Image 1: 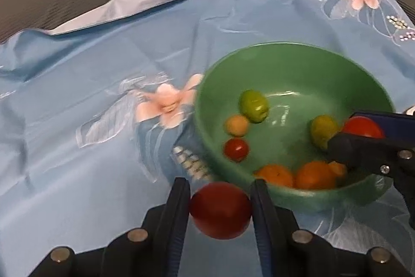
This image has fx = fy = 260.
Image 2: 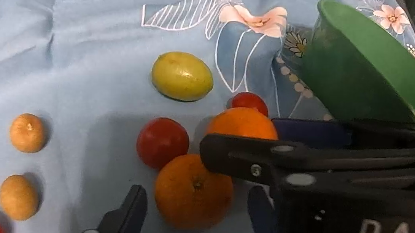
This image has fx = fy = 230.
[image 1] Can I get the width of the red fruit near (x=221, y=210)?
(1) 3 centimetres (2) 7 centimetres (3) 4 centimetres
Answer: (1) 3 centimetres
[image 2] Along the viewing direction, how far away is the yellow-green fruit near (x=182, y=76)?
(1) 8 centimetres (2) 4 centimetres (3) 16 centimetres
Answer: (3) 16 centimetres
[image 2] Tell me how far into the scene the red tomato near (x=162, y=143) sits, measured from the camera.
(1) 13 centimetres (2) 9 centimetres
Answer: (1) 13 centimetres
